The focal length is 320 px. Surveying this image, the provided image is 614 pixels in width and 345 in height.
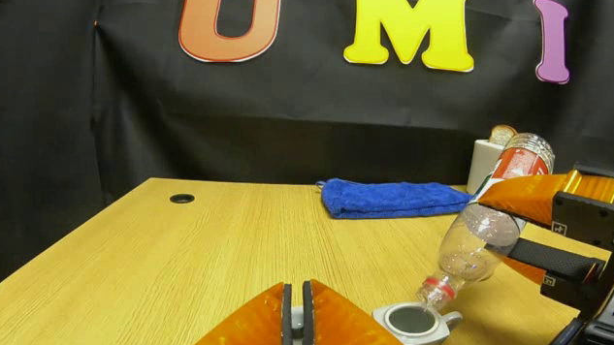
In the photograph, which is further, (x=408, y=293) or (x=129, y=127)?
(x=129, y=127)

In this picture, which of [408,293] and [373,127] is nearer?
[408,293]

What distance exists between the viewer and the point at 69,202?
662mm

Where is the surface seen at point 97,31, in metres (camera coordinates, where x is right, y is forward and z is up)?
(-0.612, 0.661, 0.461)

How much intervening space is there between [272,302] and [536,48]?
3.240ft

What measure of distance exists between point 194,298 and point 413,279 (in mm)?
274

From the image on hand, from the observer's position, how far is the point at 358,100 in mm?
737

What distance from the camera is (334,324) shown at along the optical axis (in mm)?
107

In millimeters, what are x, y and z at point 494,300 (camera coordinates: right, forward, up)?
(234, 305, -185)

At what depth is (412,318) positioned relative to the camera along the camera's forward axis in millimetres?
216

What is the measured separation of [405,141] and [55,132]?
0.917 m

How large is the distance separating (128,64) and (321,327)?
2.888ft

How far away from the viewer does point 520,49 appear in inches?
26.01

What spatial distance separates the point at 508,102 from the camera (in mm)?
709

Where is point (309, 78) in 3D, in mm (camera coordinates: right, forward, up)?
(8, 729, 264)

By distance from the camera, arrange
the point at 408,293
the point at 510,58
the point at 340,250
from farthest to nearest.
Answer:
1. the point at 510,58
2. the point at 340,250
3. the point at 408,293

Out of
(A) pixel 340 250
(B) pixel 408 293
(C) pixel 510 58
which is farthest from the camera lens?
(C) pixel 510 58

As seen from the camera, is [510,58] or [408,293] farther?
[510,58]

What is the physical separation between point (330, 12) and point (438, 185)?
1.868 feet

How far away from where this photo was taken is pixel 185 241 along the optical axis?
1.441ft

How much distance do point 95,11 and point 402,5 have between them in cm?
87.3

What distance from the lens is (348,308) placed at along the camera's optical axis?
0.120 m

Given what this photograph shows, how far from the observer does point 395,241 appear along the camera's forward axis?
0.488m
